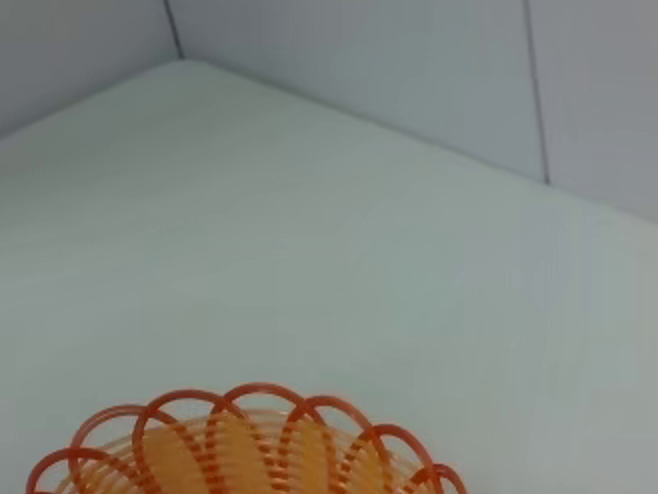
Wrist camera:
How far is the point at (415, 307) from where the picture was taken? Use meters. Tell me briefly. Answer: From where the picture was taken, the point at (415, 307) is about 0.553 m away.
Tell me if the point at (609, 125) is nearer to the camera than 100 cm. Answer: yes
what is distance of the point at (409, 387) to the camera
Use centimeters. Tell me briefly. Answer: From where the picture was taken, the point at (409, 387) is about 50.2 cm away.
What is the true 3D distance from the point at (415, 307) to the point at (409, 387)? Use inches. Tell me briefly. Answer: The distance from the point at (415, 307) to the point at (409, 387) is 2.4 in.
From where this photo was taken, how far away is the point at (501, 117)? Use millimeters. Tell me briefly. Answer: From the lens, the point at (501, 117) is about 633 mm away.
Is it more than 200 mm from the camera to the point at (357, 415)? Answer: yes
